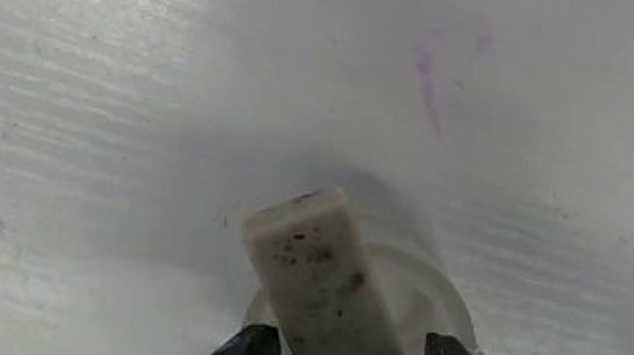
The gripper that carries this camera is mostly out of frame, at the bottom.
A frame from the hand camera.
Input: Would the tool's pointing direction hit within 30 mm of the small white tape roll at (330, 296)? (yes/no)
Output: yes
